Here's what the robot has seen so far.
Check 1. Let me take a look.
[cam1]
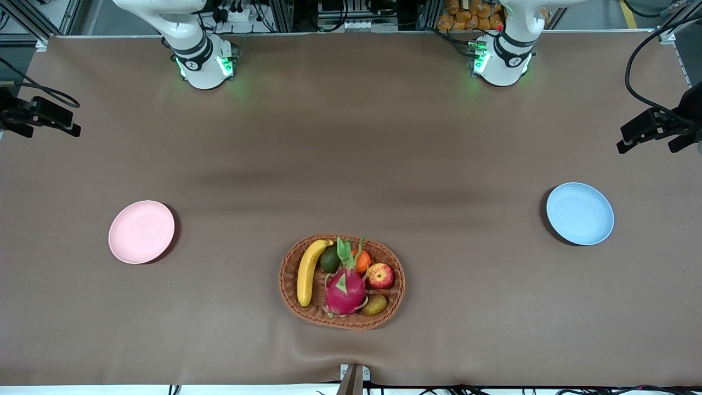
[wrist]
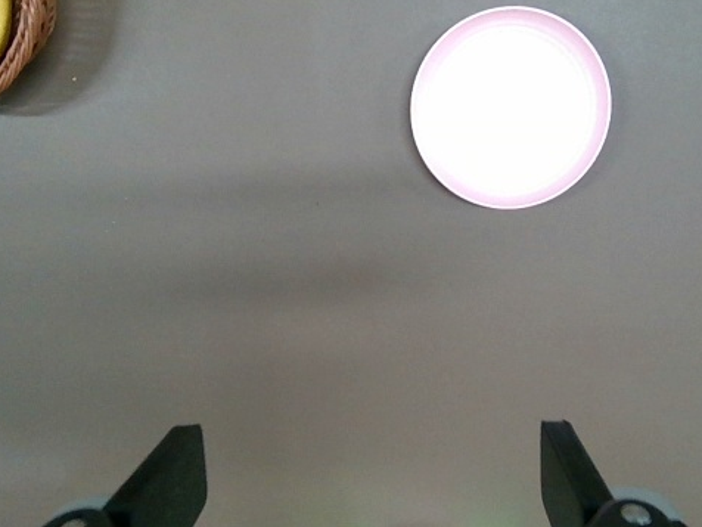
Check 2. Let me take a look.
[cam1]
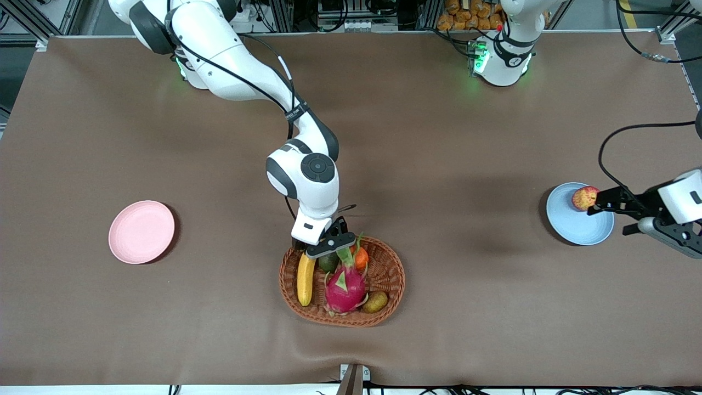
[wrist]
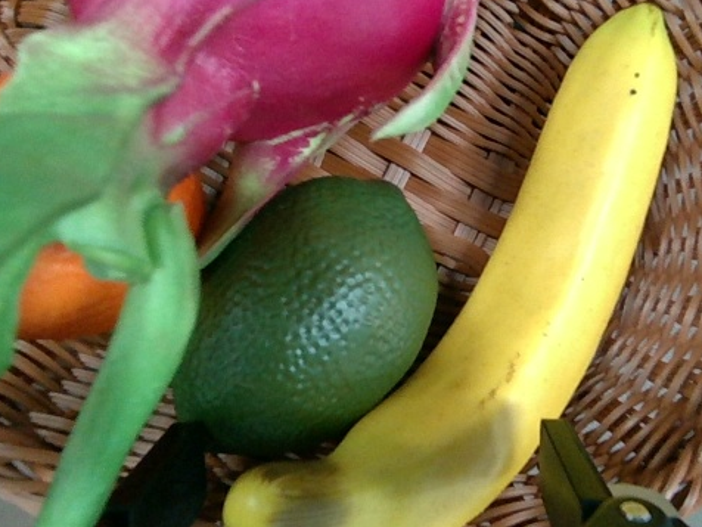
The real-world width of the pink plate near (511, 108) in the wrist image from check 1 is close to 19.8 cm.
